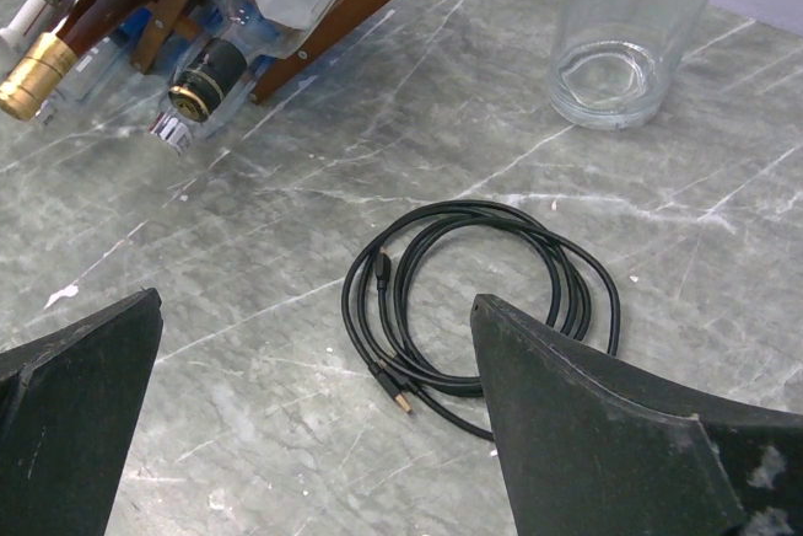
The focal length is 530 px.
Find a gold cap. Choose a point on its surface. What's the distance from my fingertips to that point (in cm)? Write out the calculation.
Where the fingertips would meet: pixel (313, 305), depth ≈ 14.9 cm
Gold cap: pixel (36, 75), depth ≈ 38.5 cm
Forward = object depth - fingertip depth = 38.5 - 14.9 = 23.6 cm
Right of the fingertips ≈ -21.1 cm
Down from the fingertips ≈ -13.7 cm
Total distance = √(forward² + right² + down²) = √(23.6² + (-21.1)² + (-13.7)²) = 34.5 cm
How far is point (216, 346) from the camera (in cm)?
40.7
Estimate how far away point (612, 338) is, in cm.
34.0
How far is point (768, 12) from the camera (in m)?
0.443
